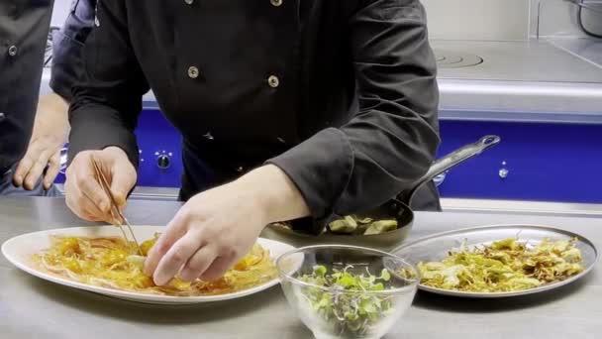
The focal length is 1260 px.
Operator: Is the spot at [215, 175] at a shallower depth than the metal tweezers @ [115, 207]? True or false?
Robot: false
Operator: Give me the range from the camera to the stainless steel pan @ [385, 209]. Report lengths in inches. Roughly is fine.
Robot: ~70 inches
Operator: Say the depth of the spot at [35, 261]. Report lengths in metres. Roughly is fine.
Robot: ~1.61 metres
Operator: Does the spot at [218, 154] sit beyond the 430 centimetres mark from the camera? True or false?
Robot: false
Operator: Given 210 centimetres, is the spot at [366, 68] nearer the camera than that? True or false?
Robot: true
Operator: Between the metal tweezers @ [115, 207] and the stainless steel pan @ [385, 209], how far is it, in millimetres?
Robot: ~380 millimetres
